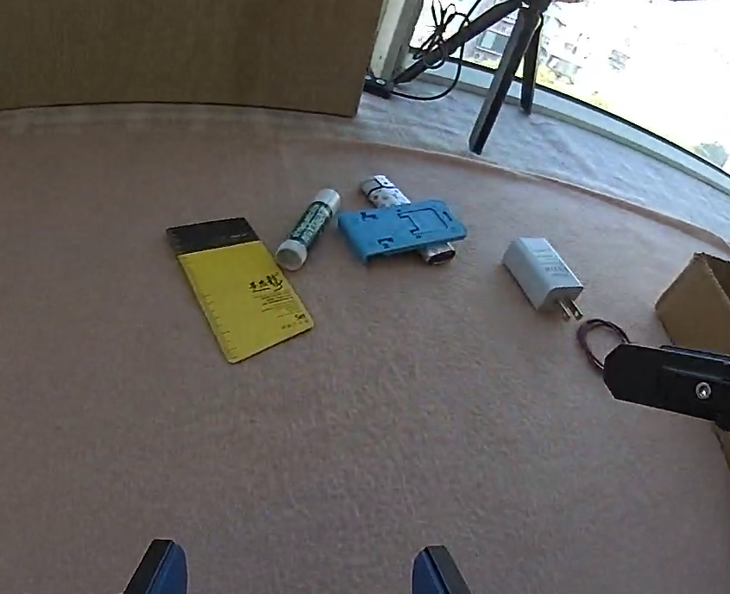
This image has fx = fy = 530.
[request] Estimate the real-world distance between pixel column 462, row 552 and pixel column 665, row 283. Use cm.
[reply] 35.4 centimetres
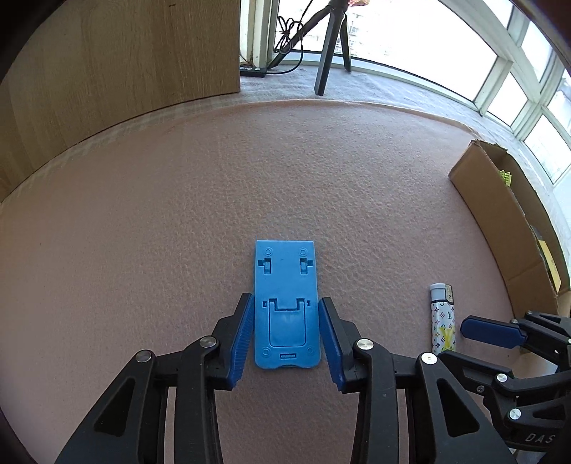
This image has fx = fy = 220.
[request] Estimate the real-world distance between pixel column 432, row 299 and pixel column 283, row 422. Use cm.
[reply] 13.2 centimetres
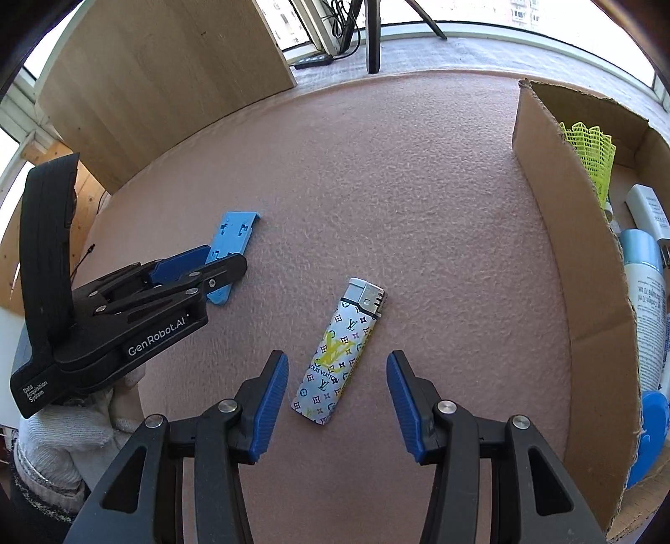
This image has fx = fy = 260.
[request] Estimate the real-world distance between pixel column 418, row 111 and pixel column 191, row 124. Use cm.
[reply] 37.0 centimetres
